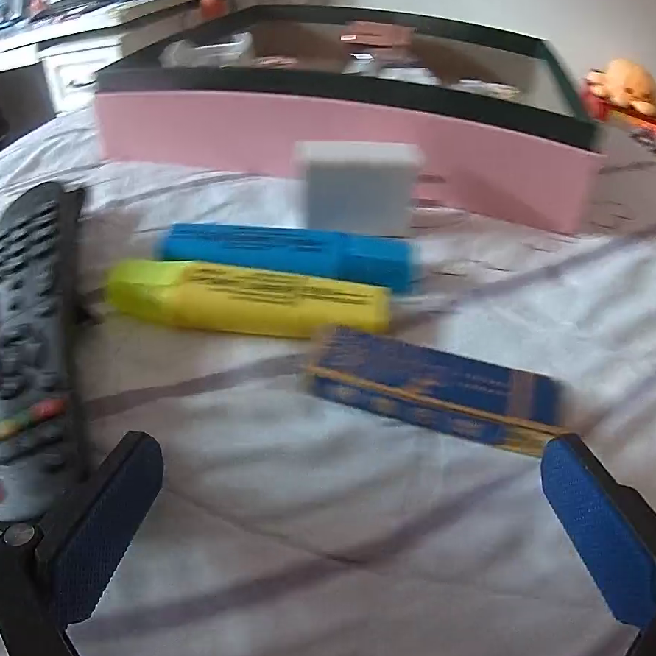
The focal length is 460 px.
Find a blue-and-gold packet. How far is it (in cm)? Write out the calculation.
Location: (430, 394)
Endpoints: (430, 430), (449, 352)
Span in pixels = √((449 - 430)² + (430 - 352)²) = 80 px
Actual span ≈ 2.3 cm
Distance = focal length · actual span / span in pixels = 460 · 2.3 / 80 = 13.2 cm
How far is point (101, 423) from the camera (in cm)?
12.2
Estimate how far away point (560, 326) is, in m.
0.158
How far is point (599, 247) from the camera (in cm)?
19.6
